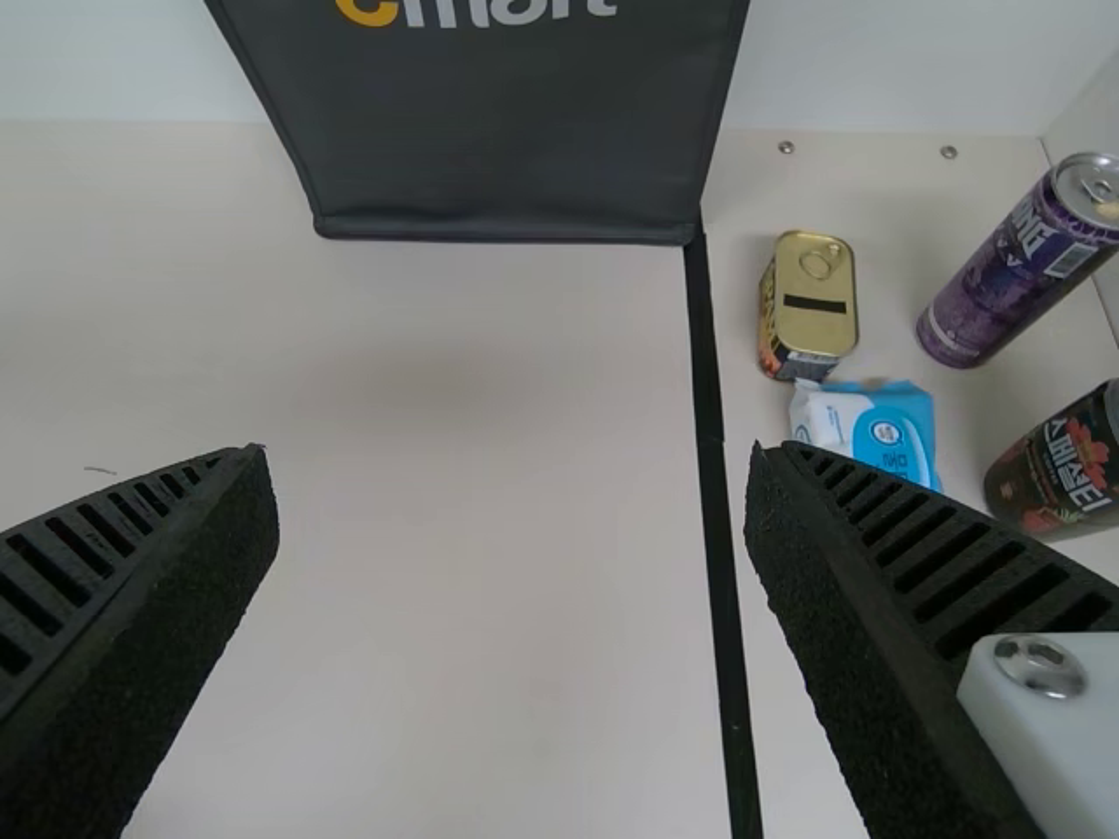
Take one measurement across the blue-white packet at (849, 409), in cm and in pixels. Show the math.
Real span: about 8.9 cm
Opposite edges: (797, 390), (934, 441)
Span in pixels = sqrt((934 - 797)^2 + (441 - 390)^2) = 146 px
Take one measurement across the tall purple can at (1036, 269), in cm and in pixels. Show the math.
Real span: about 5.6 cm
Opposite edges: (995, 231), (1064, 295)
Span in pixels = sqrt((1064 - 995)^2 + (295 - 231)^2) = 94 px
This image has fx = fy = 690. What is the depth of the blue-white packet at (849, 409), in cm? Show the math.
Depth = focal length * real span / span in pixels = 690 * 8.9 / 146 = 42.1 cm
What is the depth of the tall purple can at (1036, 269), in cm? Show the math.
Depth = focal length * real span / span in pixels = 690 * 5.6 / 94 = 41.1 cm
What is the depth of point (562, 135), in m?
0.459
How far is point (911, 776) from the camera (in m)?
0.064
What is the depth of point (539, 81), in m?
0.422
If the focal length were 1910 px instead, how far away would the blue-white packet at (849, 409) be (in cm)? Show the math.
Depth = focal length * real span / span in pixels = 1910 * 8.9 / 146 = 116.4 cm
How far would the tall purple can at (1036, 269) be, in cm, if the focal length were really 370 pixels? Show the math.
Depth = focal length * real span / span in pixels = 370 * 5.6 / 94 = 22.0 cm
